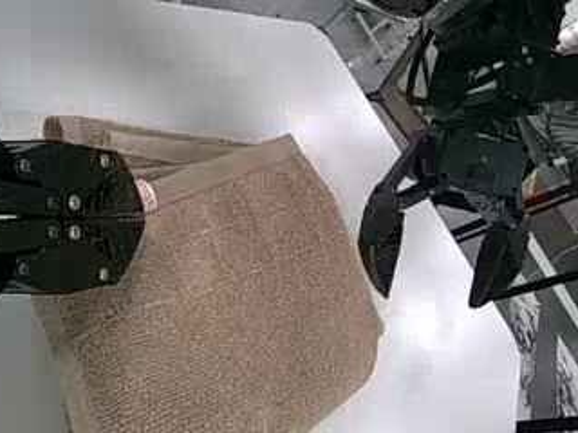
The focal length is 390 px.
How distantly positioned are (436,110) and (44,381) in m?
0.341

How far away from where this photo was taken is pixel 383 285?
341mm

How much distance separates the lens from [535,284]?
5.231ft

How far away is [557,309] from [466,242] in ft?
6.410

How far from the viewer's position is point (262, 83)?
418 millimetres

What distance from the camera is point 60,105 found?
240 mm

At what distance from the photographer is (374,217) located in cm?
32.6

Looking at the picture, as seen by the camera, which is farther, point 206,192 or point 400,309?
point 400,309

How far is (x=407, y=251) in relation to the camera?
0.481 meters

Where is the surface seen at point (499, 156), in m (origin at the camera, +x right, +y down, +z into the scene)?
(0.168, -0.049, 0.319)

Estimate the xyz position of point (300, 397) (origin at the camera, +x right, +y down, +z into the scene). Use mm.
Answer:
(7, 118, 255)

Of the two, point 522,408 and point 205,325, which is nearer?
point 205,325

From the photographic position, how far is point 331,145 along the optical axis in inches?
18.21

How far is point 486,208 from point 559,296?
17.053ft

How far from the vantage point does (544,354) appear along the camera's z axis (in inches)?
131.97

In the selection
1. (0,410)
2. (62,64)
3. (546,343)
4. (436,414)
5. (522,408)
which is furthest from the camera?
(546,343)

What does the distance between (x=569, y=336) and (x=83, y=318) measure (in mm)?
5109
